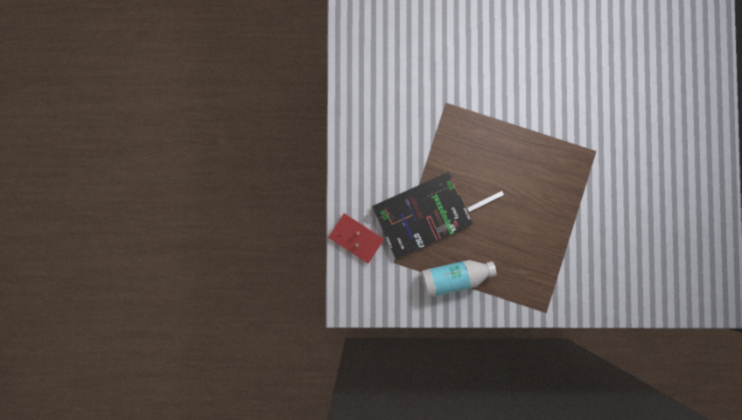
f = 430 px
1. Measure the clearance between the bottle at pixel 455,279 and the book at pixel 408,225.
4.3 centimetres
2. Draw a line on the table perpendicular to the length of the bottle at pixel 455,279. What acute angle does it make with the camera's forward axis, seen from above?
13 deg
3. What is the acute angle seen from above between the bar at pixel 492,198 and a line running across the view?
26 deg
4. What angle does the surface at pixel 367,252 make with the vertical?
90 deg
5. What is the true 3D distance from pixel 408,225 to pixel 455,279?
14.5 centimetres
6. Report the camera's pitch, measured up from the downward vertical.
2 deg
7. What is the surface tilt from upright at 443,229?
90 deg
